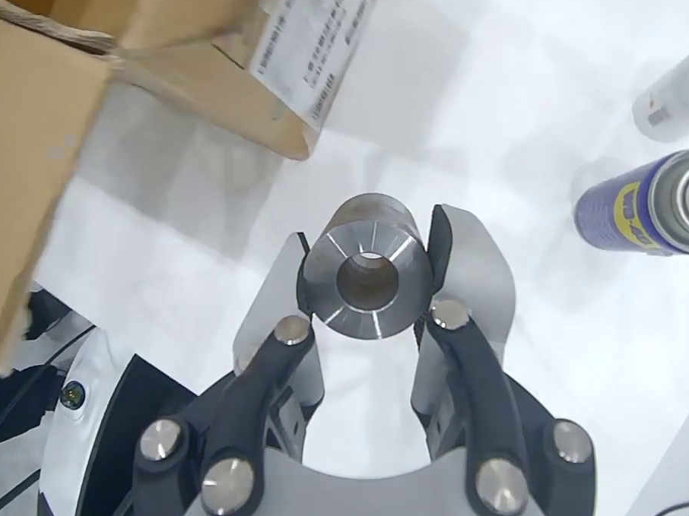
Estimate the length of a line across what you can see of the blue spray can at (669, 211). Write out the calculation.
Physical size ≈ 4.0 cm
Edge pixels: (662, 158), (676, 255)
Apparent size = √((676 - 662)² + (255 - 158)²) = 98 px
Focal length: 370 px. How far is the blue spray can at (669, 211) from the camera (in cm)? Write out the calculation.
Distance from the camera = focal length · physical size / apparent size = 370 · 4.0 / 98 = 15.1 cm
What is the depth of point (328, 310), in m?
0.11
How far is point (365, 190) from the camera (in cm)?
26.4
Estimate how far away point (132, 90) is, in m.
0.31
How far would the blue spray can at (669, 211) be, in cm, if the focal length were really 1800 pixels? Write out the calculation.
Distance from the camera = focal length · physical size / apparent size = 1800 · 4.0 / 98 = 73.5 cm
